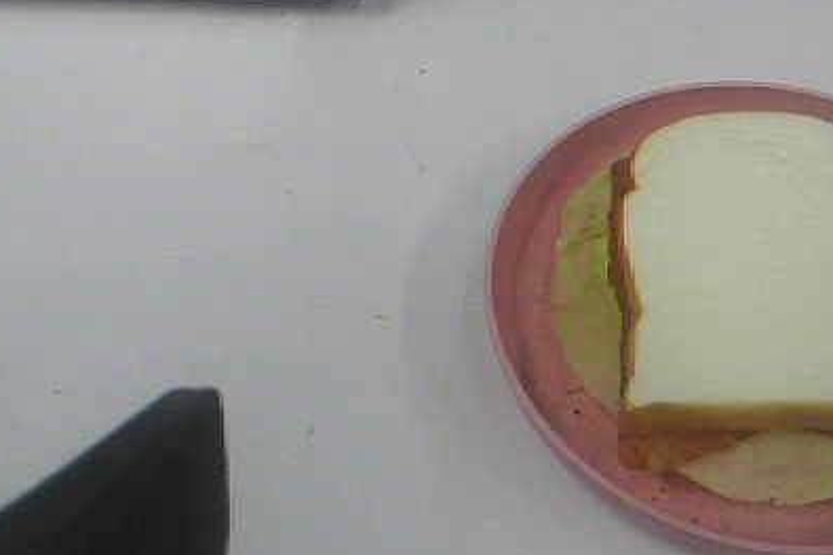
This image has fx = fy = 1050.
What depth would a depth sensor at the camera report for the pink plate seen at <540, 334>?
Options: 41.0 centimetres | 80.2 centimetres | 20.9 centimetres | 157.0 centimetres
41.0 centimetres
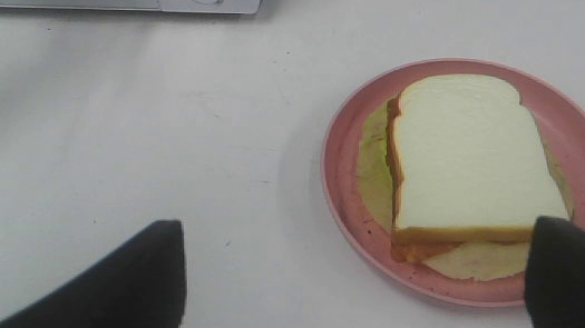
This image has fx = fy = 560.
What depth would a depth sensor at the camera report for the pink plate seen at <345, 136>?
Options: 43.2 centimetres | 94.7 centimetres
43.2 centimetres
